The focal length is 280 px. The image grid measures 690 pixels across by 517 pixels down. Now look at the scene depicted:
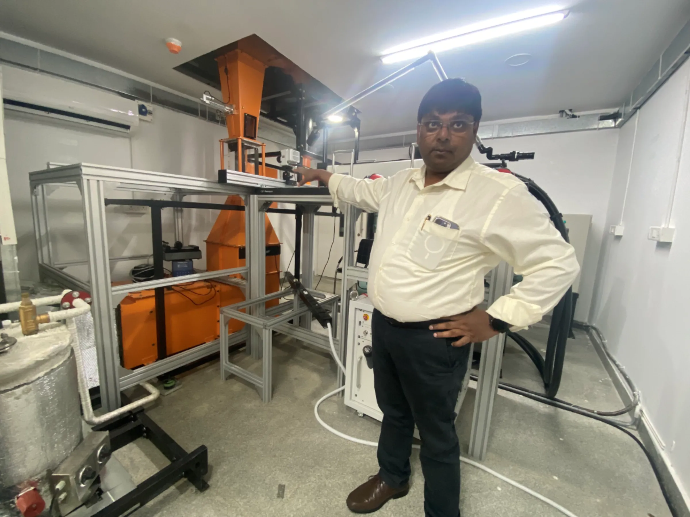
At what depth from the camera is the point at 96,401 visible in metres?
1.68

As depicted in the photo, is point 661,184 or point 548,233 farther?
point 661,184

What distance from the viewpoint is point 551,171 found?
3.55 meters

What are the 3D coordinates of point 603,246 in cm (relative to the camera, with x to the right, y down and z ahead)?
(304, -14, 326)

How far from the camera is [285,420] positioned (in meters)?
1.72

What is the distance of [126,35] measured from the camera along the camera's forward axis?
6.88 ft

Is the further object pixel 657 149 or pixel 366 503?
pixel 657 149

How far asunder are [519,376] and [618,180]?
250 centimetres

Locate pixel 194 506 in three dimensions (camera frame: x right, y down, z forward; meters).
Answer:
(-0.65, 1.08, 1.21)

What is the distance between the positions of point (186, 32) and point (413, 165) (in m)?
1.94

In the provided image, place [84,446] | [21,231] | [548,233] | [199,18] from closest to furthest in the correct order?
1. [548,233]
2. [84,446]
3. [199,18]
4. [21,231]

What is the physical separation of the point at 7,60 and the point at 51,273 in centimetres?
163

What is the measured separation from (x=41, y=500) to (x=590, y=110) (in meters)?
5.15

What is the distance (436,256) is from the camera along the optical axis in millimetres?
893

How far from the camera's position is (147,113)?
9.21 ft

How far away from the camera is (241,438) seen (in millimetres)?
1572

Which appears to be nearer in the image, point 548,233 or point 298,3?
point 548,233

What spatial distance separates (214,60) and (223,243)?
5.57 feet

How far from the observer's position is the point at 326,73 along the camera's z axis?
264cm

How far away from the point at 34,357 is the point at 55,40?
108 inches

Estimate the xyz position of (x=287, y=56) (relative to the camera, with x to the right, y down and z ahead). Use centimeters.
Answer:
(-49, -173, 237)

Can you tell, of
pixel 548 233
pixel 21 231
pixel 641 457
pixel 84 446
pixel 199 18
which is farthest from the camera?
pixel 21 231

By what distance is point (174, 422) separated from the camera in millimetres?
1663
